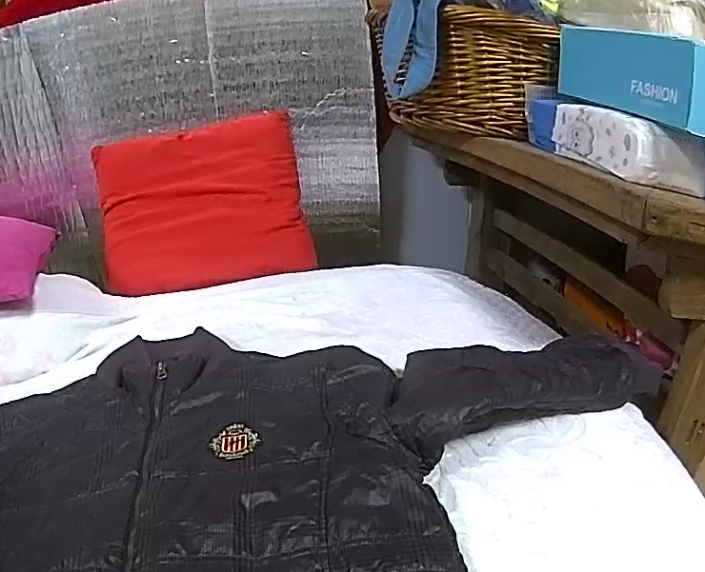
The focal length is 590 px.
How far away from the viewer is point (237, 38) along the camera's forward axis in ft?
3.73

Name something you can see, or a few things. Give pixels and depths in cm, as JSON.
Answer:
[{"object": "cluttered wooden table", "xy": [688, 227], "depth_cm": 57.1}]

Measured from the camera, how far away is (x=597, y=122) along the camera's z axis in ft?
2.21

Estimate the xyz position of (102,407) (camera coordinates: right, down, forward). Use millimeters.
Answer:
(-280, 130, 605)

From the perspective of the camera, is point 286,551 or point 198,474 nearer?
point 286,551

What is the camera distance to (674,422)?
28.75 inches

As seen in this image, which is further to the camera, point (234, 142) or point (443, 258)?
point (443, 258)

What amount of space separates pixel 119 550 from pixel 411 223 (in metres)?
1.11

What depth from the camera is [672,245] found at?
1.982 feet

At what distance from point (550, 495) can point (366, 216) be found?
2.988 feet

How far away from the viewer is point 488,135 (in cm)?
90.3

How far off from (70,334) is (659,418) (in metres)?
0.88

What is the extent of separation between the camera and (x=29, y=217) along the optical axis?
115.3 cm

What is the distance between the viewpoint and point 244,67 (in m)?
1.17

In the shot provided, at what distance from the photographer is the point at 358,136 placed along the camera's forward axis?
1.25 meters

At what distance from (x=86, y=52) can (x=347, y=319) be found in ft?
2.56

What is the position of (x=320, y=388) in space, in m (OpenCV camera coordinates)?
(-0.034, 0.109, 0.615)

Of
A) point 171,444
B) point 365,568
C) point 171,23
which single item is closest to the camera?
point 365,568
